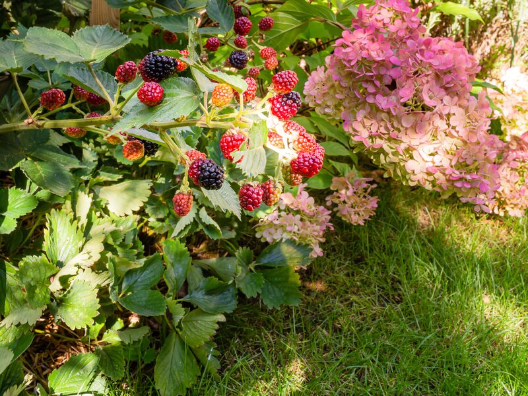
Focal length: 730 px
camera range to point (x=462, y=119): 77 cm
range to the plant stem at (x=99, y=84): 50 cm
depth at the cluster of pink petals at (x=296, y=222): 79 cm
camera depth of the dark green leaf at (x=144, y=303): 63 cm
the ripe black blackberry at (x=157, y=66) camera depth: 48 cm
